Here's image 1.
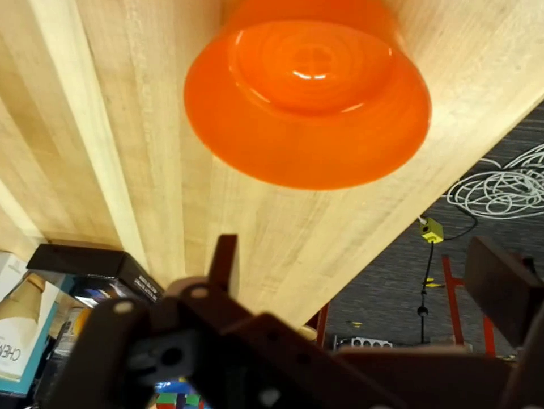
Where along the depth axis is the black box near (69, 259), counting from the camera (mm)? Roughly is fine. About 529 mm
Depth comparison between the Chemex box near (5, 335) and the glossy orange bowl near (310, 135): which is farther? The Chemex box
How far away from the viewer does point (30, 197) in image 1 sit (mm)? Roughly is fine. About 442 mm
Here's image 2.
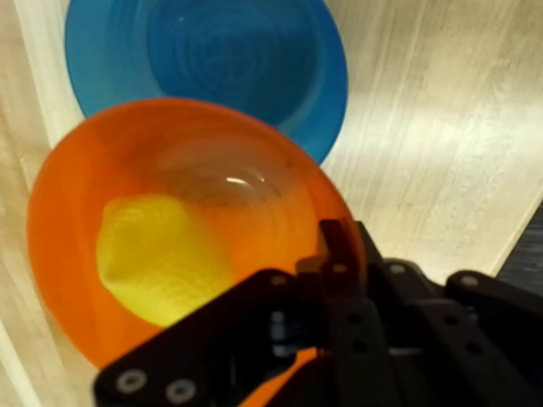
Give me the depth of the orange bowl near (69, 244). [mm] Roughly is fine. About 185 mm
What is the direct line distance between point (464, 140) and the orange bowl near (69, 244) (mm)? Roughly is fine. About 193 mm
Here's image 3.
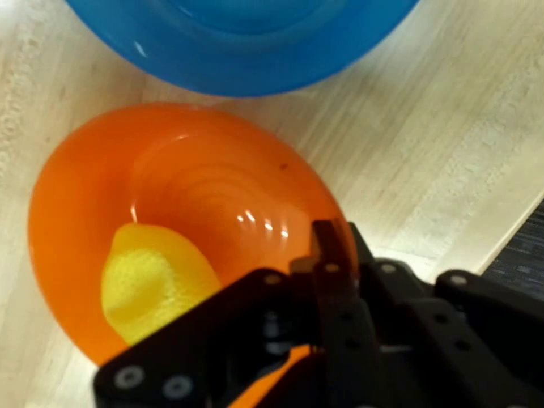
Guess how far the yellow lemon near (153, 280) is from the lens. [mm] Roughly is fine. About 168 mm
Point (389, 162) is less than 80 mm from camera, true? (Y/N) N
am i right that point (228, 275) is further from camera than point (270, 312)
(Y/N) Y
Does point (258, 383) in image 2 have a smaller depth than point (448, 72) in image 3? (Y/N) Y
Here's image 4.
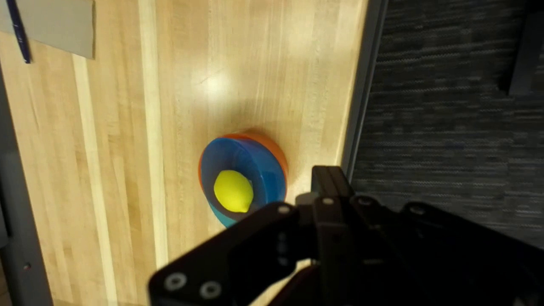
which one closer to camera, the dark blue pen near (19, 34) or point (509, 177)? The dark blue pen near (19, 34)
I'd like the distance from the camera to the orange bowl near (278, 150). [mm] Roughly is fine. About 386 mm
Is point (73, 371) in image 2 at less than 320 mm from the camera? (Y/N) N
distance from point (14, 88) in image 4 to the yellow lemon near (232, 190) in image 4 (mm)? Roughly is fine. About 466 mm
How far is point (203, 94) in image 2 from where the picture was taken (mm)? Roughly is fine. About 228 mm
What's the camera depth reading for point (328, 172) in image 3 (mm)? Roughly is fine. About 189 mm
